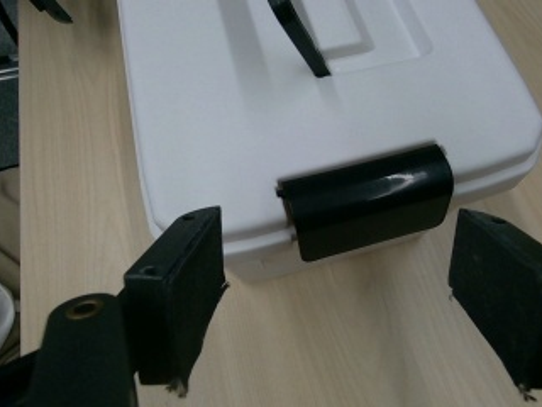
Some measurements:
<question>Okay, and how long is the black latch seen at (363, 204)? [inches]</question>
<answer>2.6 inches.</answer>
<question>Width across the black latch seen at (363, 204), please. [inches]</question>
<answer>1.4 inches.</answer>
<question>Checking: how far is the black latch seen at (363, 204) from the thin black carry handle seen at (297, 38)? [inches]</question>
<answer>2.8 inches.</answer>
